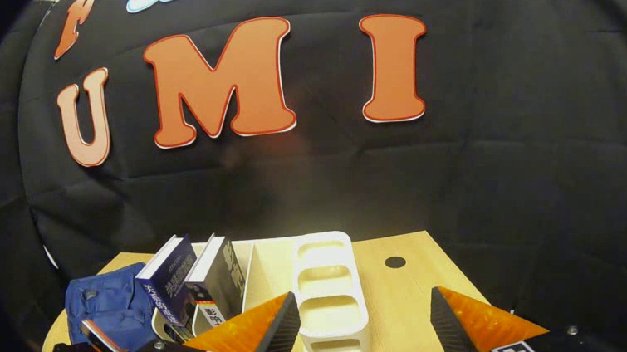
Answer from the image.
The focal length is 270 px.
how far apart the point at (234,114) and the point at (345,178)
a: 14.7 cm
b: 31.8 cm
-> b: 31.8 cm
Where along the depth axis is the point at (200,323), counting from the camera?
a: 31.8 cm
b: 46.0 cm
c: 96.8 cm
d: 66.8 cm
-> a: 31.8 cm
Need to know if the point at (239,234) is further from the camera than the point at (167,259).
a: Yes
b: No
-> a: Yes
The point at (345,178) is less than 34 cm from camera, true?
a: Yes
b: No
-> b: No
The point at (469,119) is how far from the camera?
a: 34.1 cm
b: 117.5 cm
c: 63.3 cm
d: 18.4 cm
-> c: 63.3 cm
From the viewpoint of this shot, is the point at (234,114) under 30 cm away?
a: Yes
b: No
-> b: No
Depth reading at the point at (551,80)?
a: 19.5 cm
b: 12.8 cm
c: 29.9 cm
d: 45.7 cm
-> d: 45.7 cm
